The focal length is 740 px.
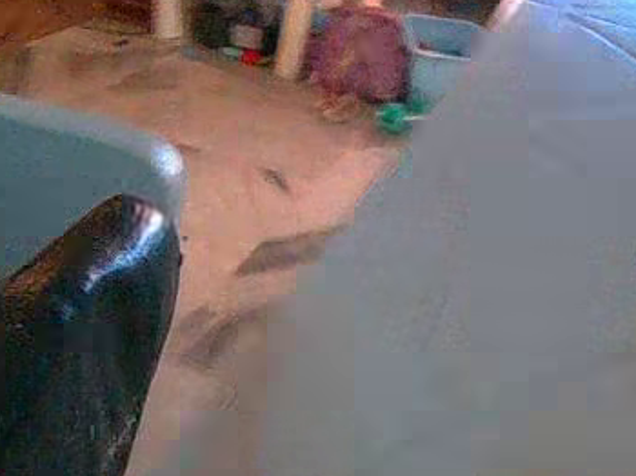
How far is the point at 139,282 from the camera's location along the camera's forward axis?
3.47 inches

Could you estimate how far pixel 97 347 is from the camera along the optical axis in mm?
77

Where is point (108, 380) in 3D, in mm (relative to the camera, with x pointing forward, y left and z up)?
(80, 22, -15)

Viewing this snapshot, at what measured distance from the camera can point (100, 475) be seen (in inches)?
3.09

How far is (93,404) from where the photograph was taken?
0.077 metres

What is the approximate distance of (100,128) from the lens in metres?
0.421

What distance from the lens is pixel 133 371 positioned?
0.285 feet

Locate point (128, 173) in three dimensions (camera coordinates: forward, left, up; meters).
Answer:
(0.418, 0.106, 0.036)

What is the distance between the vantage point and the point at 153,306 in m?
0.093

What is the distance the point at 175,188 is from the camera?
1.384 ft

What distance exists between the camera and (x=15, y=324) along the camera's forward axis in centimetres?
6.9
